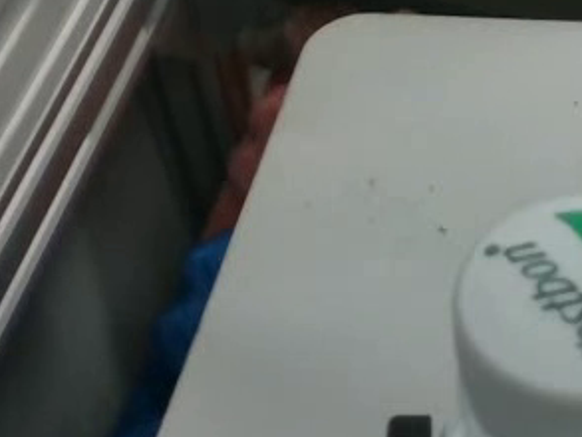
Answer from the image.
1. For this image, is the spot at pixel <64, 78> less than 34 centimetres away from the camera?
No
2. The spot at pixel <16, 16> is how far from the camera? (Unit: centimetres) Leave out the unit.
71.6
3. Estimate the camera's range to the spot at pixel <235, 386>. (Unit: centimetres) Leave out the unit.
46.4
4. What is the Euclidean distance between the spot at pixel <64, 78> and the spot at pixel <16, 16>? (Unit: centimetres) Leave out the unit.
6.4
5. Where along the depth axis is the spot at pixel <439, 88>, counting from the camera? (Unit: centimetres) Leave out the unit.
55.8
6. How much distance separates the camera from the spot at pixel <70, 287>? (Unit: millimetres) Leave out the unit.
827
